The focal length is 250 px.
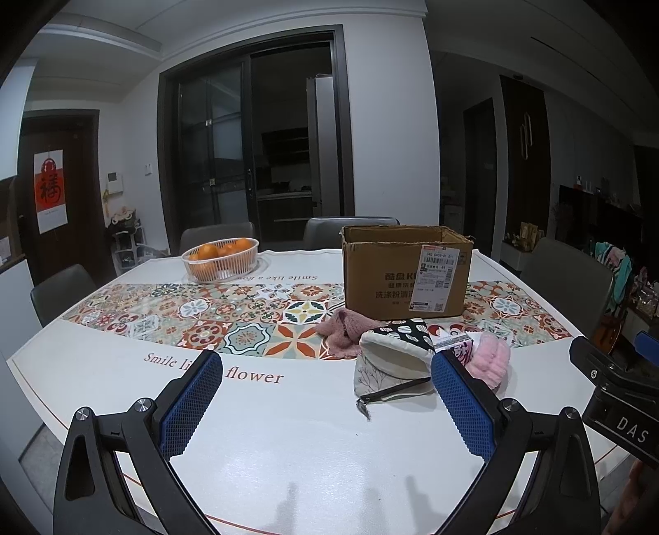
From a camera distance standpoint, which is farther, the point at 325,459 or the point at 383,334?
the point at 383,334

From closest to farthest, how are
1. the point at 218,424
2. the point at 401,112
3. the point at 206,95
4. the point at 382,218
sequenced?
the point at 218,424 < the point at 382,218 < the point at 401,112 < the point at 206,95

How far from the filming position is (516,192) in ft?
6.66

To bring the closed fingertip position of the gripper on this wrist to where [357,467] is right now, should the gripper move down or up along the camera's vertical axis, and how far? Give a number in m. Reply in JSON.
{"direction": "down", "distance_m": 0.158}

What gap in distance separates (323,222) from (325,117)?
3.688ft

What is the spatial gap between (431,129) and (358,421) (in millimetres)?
1724

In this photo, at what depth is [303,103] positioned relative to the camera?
3029mm

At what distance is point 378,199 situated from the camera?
1.59 m

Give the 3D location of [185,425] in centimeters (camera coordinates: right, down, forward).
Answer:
(-5.0, 5.1, 6.8)

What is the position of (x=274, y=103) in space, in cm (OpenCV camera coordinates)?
(-78.1, -263.5, 305.0)

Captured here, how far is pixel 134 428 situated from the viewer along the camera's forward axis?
0.05 metres

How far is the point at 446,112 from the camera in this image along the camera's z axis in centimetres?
288.0

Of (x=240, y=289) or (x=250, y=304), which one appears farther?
(x=240, y=289)

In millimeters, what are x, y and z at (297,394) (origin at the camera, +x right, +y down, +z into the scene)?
(-39, 152, 310)

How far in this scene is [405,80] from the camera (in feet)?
4.05

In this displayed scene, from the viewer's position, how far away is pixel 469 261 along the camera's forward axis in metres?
0.40

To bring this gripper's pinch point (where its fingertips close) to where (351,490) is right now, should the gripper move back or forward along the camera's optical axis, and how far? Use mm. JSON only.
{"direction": "forward", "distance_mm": 51}

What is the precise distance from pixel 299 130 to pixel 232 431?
12.613 ft

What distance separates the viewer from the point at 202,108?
1.51 meters

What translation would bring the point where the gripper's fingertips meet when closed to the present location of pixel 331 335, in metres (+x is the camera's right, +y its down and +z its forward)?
(0.008, 0.053, 0.263)

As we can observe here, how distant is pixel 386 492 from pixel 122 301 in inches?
31.84

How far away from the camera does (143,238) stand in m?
1.83

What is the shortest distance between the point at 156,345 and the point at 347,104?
5.471 ft

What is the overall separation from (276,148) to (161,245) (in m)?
2.41

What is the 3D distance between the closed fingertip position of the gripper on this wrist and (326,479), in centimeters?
17.7

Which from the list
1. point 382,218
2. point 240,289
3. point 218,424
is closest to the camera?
point 218,424

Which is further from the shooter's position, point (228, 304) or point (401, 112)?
point (401, 112)
